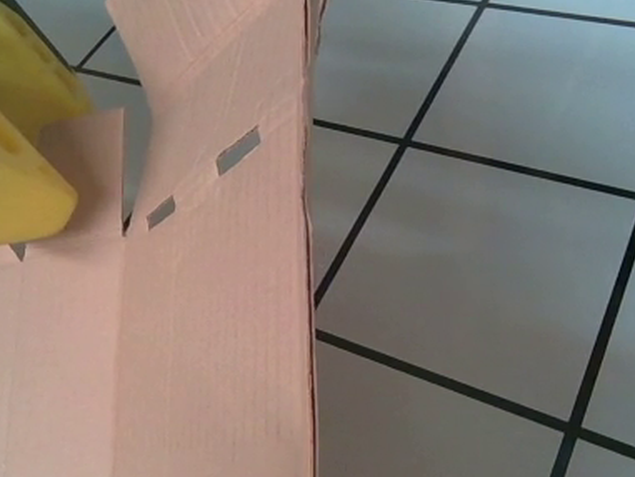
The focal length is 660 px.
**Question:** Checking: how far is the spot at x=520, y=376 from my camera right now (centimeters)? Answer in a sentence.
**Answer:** The range from the camera to the spot at x=520, y=376 is 22.1 cm.

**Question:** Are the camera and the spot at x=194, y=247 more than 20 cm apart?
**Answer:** nope

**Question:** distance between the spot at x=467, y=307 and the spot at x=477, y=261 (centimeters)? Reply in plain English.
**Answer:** Straight-line distance, the spot at x=467, y=307 to the spot at x=477, y=261: 2.1 cm.

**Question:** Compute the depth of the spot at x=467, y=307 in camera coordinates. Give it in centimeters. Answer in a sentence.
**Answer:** The spot at x=467, y=307 sits 24.1 cm from the camera.

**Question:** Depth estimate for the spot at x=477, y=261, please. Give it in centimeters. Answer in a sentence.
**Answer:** Looking through the camera, the spot at x=477, y=261 is about 25.2 cm away.

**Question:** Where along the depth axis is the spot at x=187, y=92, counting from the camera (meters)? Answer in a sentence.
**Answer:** The spot at x=187, y=92 lies at roughly 0.183 m from the camera.

